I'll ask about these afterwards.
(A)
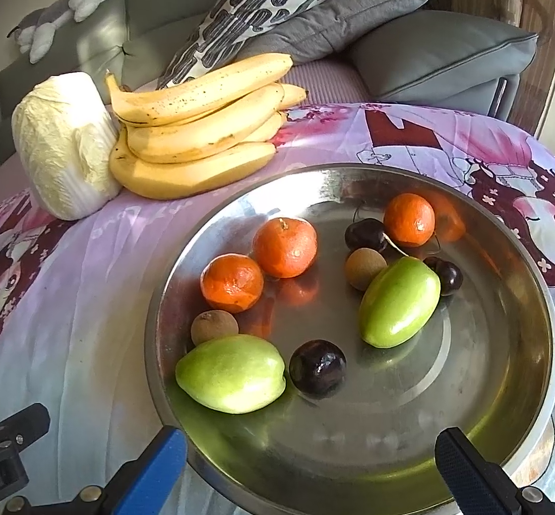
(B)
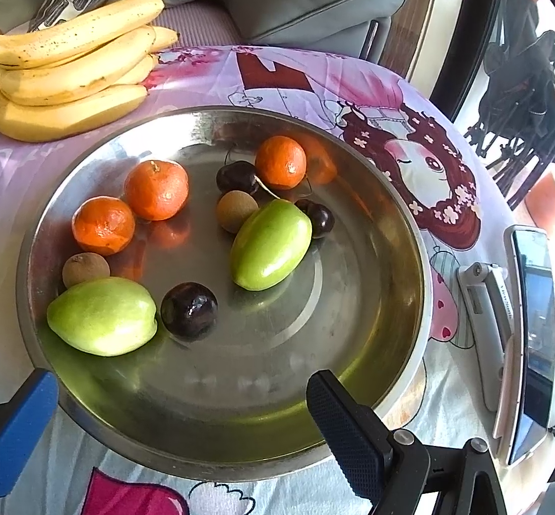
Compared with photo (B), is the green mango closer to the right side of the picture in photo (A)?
yes
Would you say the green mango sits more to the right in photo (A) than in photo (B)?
yes
